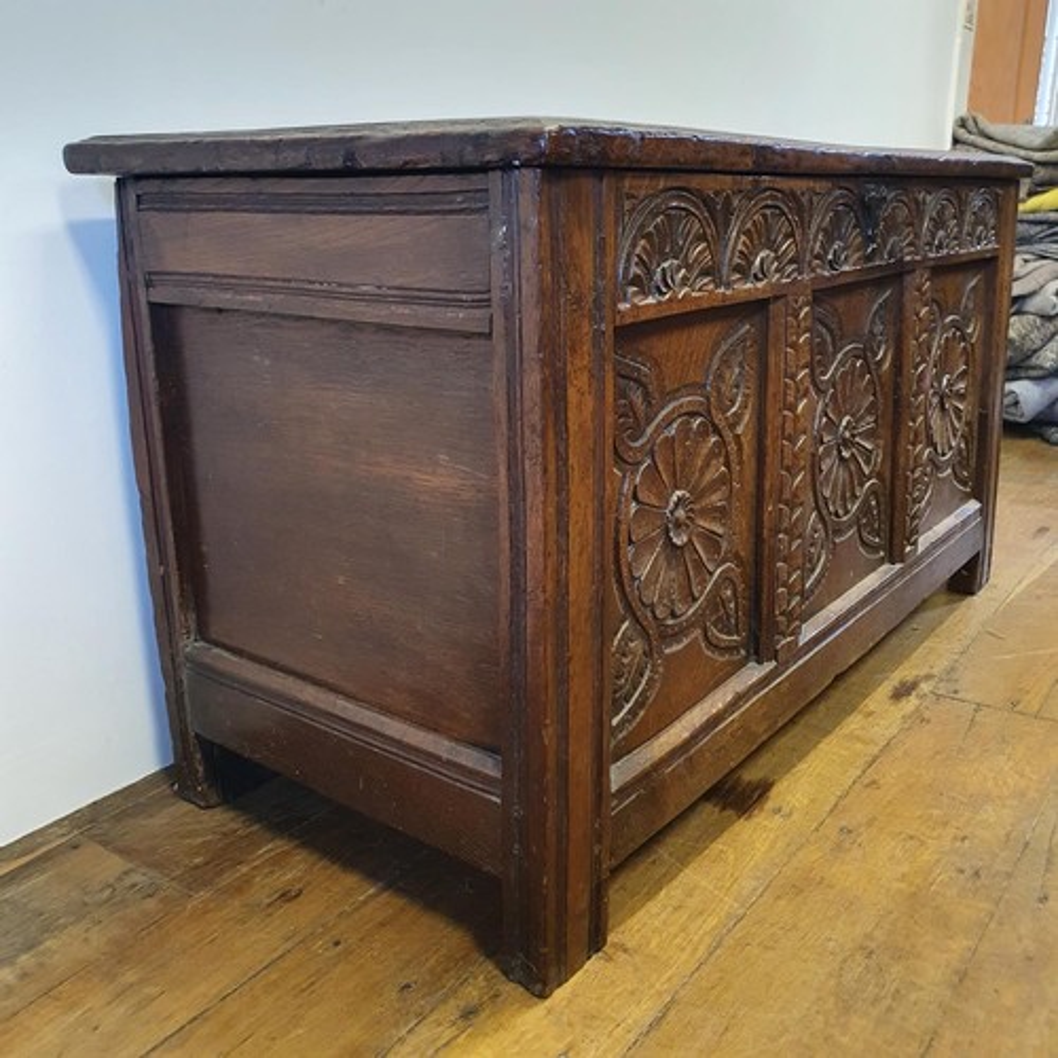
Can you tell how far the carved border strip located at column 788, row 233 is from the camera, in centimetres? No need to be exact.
204

